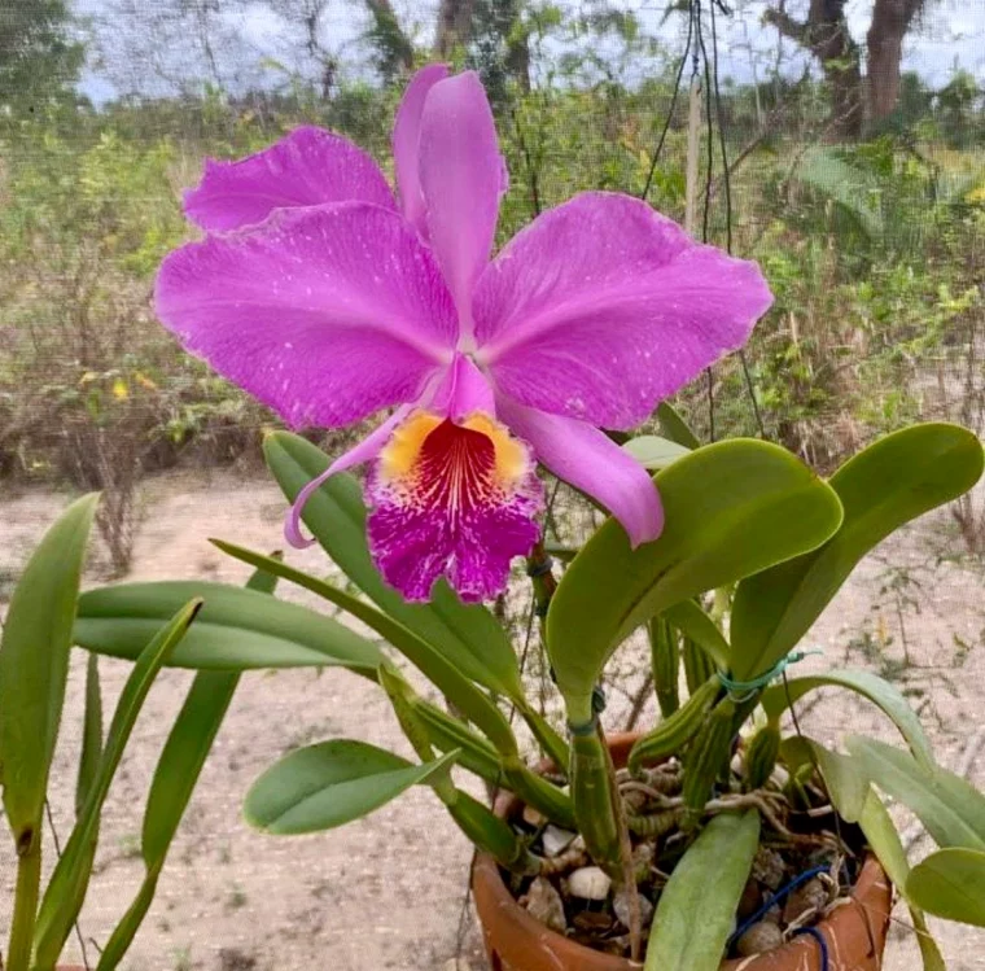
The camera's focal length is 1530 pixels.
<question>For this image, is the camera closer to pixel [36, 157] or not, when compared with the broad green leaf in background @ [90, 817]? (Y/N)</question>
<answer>N</answer>
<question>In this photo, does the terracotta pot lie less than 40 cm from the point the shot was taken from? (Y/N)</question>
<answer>N</answer>
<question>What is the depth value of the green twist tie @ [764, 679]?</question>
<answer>approx. 53.8 cm</answer>
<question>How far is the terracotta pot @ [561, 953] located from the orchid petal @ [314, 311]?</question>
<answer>approx. 24.4 cm</answer>
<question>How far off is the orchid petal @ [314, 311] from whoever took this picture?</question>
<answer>approx. 44.9 cm</answer>
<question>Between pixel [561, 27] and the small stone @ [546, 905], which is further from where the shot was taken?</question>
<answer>pixel [561, 27]</answer>
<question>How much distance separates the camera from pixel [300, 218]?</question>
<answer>approx. 43.2 cm</answer>
